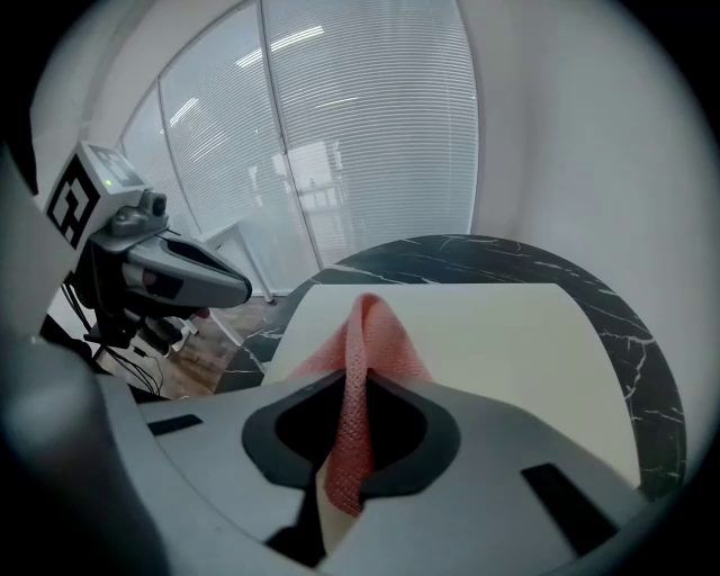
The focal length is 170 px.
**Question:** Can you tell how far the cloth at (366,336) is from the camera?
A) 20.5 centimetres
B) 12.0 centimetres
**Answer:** B) 12.0 centimetres

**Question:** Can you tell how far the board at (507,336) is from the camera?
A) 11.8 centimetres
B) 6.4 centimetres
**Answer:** A) 11.8 centimetres

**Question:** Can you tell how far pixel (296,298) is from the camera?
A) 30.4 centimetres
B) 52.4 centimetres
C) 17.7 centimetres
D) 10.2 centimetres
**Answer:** A) 30.4 centimetres

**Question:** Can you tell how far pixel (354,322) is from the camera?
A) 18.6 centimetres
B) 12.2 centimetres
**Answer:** B) 12.2 centimetres

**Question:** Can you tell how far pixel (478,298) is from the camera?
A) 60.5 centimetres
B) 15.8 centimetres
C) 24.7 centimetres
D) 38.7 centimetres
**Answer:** B) 15.8 centimetres

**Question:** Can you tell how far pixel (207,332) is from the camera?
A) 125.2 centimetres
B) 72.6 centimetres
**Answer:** A) 125.2 centimetres

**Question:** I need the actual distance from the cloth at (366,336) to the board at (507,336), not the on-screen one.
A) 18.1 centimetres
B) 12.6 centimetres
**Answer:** B) 12.6 centimetres

